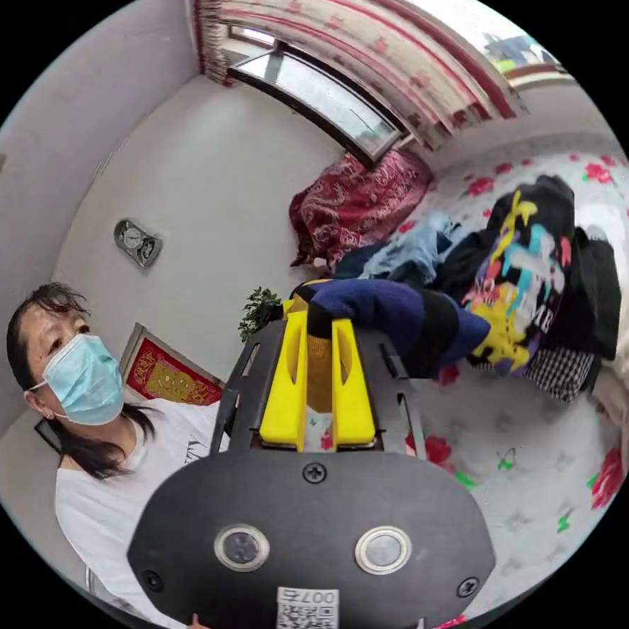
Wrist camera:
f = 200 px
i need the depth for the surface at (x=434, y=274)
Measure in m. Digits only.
0.40
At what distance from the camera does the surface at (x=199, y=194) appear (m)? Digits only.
1.44
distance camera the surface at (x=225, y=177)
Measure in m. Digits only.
1.45
